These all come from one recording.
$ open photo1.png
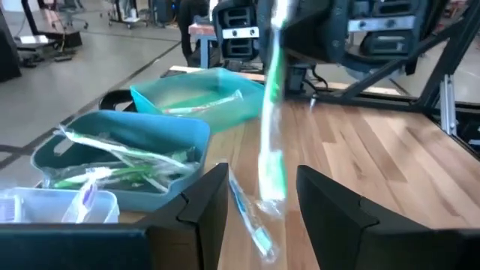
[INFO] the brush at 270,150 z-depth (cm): 15.5
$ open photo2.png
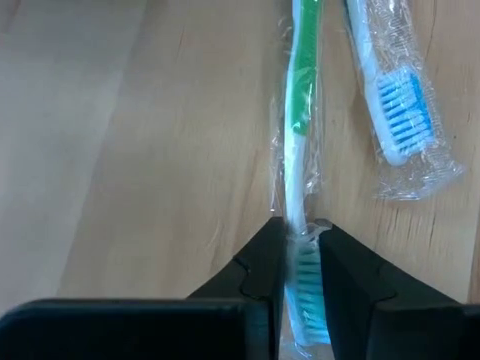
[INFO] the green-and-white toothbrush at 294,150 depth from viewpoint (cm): 10.0
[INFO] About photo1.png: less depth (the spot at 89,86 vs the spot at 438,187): spot at 438,187
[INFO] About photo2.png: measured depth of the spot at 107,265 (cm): 10.4
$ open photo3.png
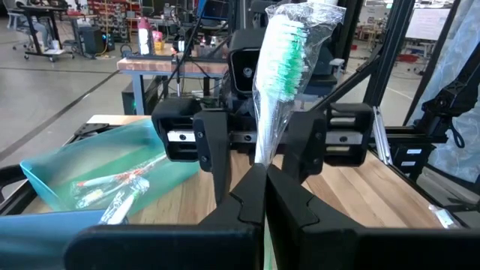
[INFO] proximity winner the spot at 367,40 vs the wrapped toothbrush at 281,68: wrapped toothbrush at 281,68
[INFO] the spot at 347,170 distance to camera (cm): 56.0
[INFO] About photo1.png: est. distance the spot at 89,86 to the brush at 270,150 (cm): 332.6
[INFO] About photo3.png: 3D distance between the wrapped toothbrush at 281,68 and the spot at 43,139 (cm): 295.4
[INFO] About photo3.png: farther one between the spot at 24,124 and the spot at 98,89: spot at 98,89
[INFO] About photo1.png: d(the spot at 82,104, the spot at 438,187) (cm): 287.3
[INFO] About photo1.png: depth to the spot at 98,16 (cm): 561.9
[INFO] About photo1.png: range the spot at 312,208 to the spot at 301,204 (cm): 1.1
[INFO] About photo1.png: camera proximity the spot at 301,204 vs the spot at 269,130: spot at 301,204
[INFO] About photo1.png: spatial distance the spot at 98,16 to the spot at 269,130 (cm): 700.5
